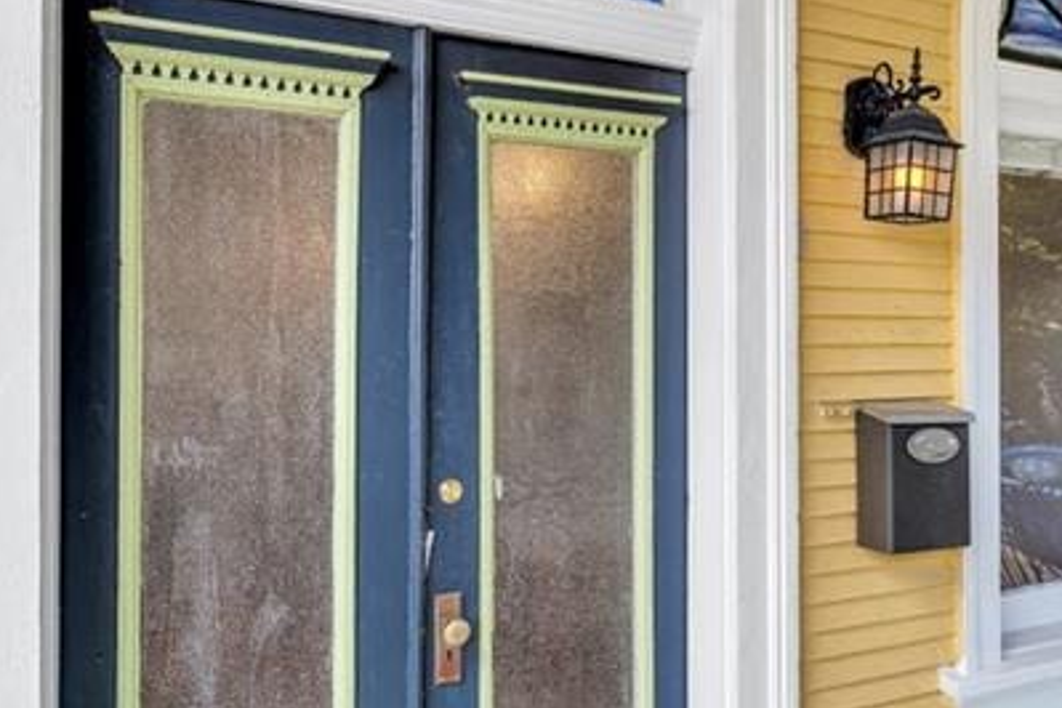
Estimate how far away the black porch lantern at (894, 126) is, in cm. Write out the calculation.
Opposite edges: (880, 62), (928, 225)
True size ≈ 37.6 cm
Size in pixels = √((928 - 880)² + (225 - 62)²) = 170 px
Focal length ≈ 1020 px
Depth = focal length · true size / size in pixels = 1020 · 37.6 / 170 = 225.6 cm
